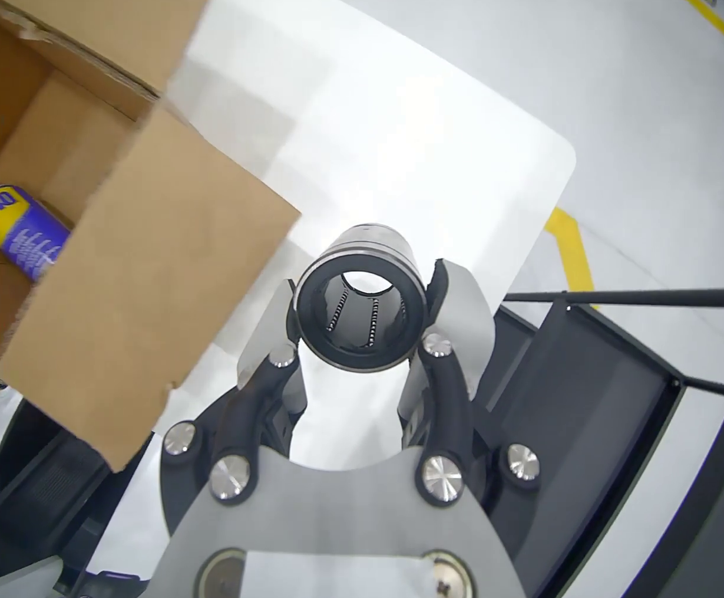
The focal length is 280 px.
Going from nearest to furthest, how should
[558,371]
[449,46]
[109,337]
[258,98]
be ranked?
1. [109,337]
2. [258,98]
3. [558,371]
4. [449,46]

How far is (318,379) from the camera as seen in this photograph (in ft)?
1.156

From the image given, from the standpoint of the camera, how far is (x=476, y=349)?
90 mm

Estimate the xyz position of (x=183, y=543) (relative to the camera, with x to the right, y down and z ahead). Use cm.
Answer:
(-3.3, 4.5, 4.8)

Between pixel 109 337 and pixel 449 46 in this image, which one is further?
pixel 449 46

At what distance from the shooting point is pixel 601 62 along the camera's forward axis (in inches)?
40.55

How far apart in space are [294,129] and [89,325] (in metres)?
0.289

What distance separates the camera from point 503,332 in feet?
3.236

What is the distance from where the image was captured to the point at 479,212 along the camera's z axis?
353mm

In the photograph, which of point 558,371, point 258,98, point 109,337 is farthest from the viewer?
point 558,371

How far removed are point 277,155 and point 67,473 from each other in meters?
0.841

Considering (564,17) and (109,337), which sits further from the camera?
(564,17)

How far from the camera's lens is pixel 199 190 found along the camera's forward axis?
17.6 cm

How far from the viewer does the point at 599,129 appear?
1035mm

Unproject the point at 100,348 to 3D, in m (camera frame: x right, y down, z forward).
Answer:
(-0.179, 0.034, 0.178)

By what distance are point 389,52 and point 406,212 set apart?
20.8cm

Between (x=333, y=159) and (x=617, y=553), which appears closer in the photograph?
(x=333, y=159)

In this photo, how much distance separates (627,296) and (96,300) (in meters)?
0.661

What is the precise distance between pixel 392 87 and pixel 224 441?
1.333ft

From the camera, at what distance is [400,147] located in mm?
338

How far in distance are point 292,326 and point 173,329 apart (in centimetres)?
13.3

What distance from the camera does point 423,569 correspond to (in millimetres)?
47

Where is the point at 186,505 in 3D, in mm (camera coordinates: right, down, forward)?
(-40, 47, 61)
